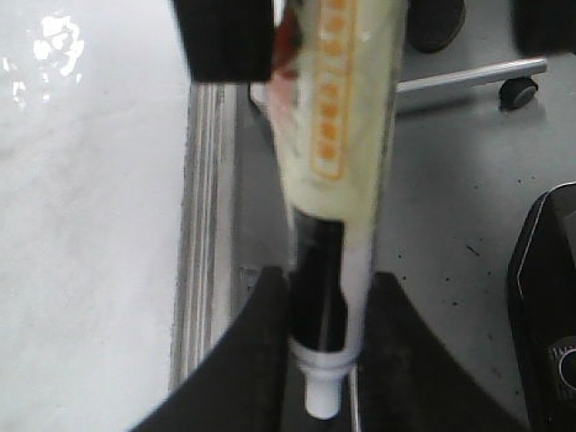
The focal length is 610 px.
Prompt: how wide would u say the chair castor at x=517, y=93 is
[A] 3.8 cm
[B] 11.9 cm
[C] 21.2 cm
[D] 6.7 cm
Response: D

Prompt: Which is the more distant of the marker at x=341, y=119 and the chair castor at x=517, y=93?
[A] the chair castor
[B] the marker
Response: A

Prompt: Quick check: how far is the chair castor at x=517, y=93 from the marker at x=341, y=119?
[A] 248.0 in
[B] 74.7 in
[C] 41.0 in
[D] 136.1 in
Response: C

